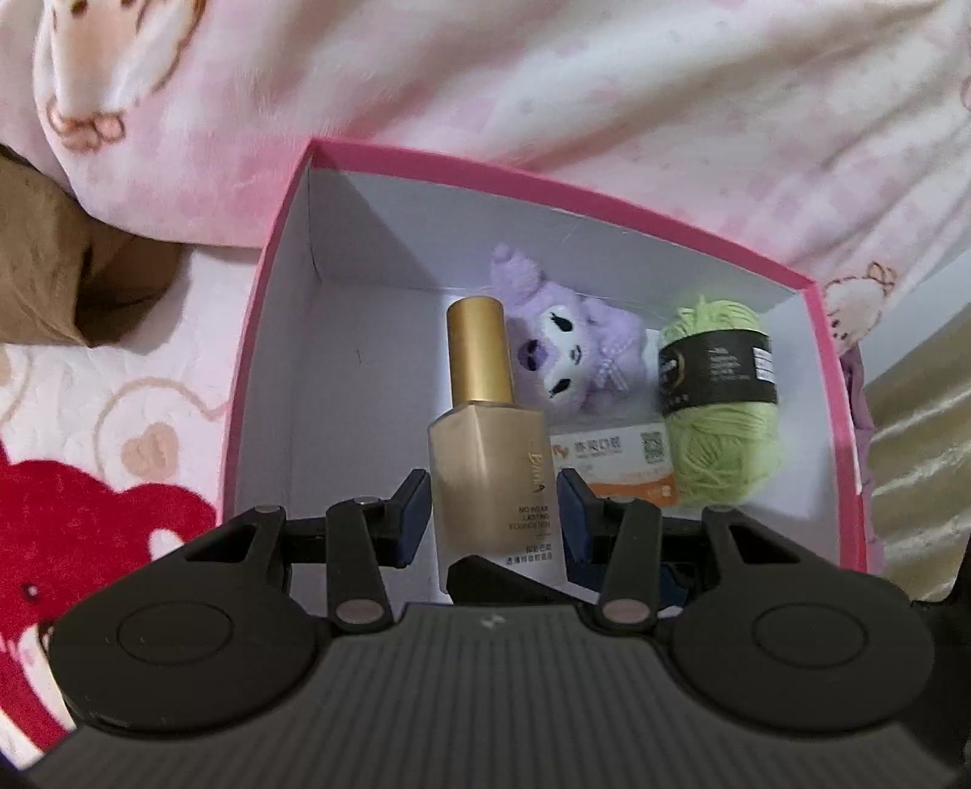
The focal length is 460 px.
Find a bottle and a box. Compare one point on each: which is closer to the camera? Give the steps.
Bottle: pixel (493, 483), depth ≈ 14.4 cm
Box: pixel (382, 237), depth ≈ 19.7 cm
Compare the depths: 14.4 < 19.7
Closer to the camera: bottle
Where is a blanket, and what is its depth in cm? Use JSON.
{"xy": [807, 132], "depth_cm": 16.7}
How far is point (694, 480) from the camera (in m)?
0.222
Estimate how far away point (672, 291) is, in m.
0.235
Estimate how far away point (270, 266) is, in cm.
12.6
